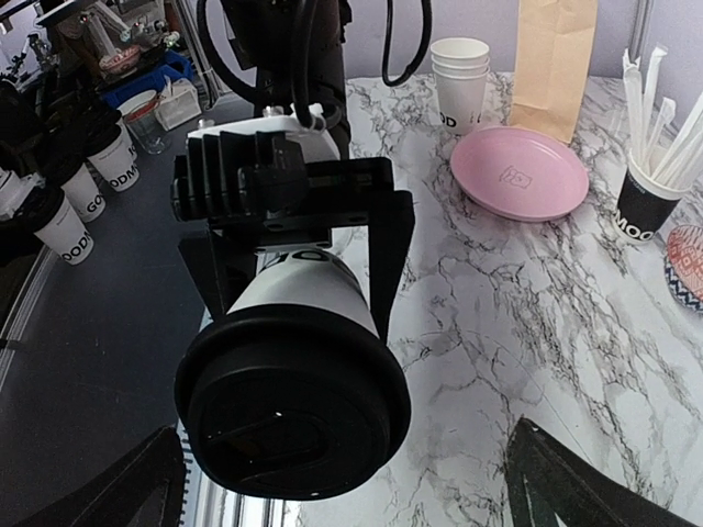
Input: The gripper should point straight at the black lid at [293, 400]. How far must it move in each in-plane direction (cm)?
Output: left: 1.6 centimetres / up: 0.1 centimetres
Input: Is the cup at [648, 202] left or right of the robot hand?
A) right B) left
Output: A
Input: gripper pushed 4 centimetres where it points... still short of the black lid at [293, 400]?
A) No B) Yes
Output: A
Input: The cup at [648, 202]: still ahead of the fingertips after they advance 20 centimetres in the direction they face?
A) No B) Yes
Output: B
